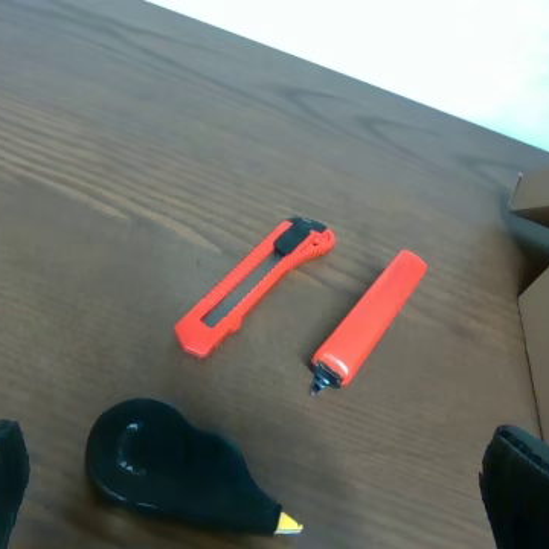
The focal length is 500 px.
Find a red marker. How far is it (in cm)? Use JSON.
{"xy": [334, 365], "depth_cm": 25.2}
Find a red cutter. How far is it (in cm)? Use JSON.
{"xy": [301, 238], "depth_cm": 32.6}
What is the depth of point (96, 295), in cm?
27.2
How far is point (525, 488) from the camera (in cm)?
8.1
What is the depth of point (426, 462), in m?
0.26
